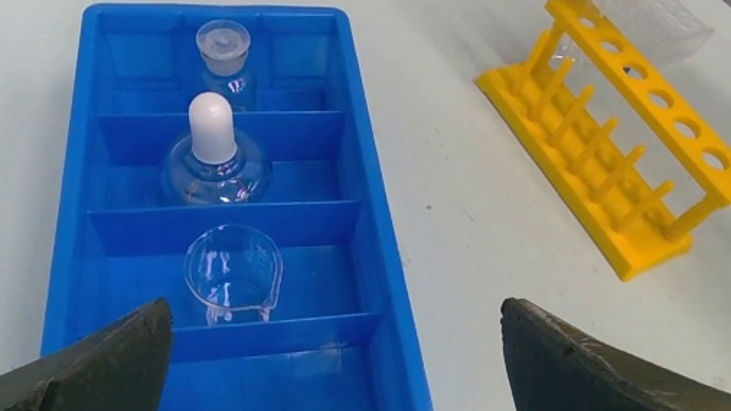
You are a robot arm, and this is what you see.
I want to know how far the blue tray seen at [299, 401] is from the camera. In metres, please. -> 0.365 metres
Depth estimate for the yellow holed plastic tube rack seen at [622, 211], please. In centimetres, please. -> 47.5 centimetres
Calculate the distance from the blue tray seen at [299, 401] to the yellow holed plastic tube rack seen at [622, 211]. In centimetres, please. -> 31.5 centimetres
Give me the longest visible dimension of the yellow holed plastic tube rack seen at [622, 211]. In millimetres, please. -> 209 millimetres
